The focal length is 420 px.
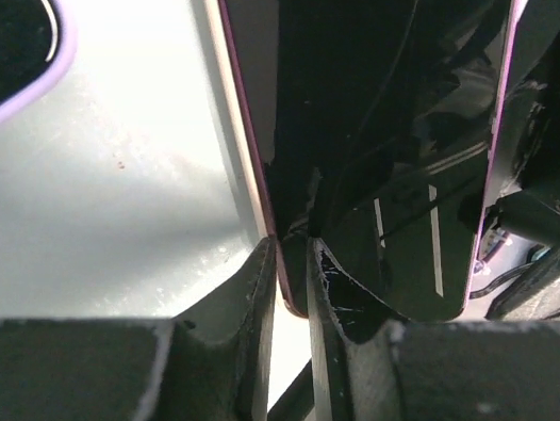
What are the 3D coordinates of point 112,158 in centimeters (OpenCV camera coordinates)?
(-4.2, -1.3, 10.6)

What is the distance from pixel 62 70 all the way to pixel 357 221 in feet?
0.328

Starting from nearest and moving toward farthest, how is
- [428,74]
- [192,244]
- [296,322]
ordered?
[428,74]
[192,244]
[296,322]

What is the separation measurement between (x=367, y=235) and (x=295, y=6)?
3.13 inches

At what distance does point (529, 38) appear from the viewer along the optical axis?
15.0 cm

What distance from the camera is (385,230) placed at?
146mm

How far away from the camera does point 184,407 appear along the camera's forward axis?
43 millimetres

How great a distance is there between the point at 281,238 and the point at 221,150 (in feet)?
0.119

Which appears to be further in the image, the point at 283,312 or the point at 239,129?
the point at 283,312

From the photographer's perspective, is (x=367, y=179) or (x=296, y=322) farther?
(x=296, y=322)

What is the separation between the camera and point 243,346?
0.061m

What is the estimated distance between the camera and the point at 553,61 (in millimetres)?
150

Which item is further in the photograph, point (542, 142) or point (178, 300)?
point (542, 142)

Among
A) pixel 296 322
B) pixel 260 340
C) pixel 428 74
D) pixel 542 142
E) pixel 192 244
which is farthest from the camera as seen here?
pixel 296 322

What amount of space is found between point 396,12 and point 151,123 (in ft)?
0.237

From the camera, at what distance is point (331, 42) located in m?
0.113

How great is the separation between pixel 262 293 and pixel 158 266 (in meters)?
0.048

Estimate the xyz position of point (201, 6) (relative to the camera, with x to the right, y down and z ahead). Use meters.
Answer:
(-0.021, -0.053, 0.107)

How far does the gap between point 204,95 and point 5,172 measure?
0.173 ft

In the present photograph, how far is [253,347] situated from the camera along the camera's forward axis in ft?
0.244

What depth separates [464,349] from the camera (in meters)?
0.032

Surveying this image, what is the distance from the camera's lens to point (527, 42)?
0.495ft

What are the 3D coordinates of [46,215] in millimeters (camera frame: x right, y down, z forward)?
(-55, 1, 100)
